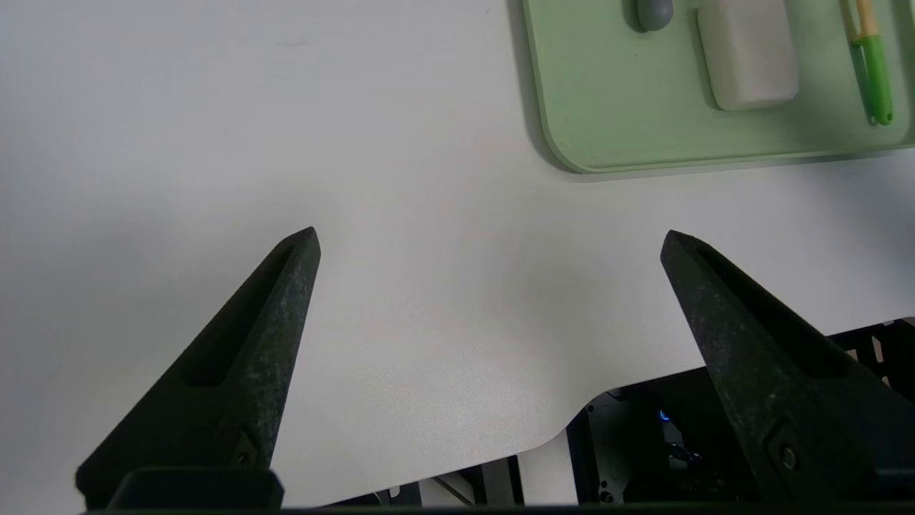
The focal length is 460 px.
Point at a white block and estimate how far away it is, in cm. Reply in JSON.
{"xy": [745, 29], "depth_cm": 32.5}
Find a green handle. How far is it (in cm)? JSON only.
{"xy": [872, 45], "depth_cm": 38.6}
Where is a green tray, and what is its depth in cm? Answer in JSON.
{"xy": [633, 116], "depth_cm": 32.4}
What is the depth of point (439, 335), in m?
0.274
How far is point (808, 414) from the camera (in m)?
0.075
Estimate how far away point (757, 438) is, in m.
0.089
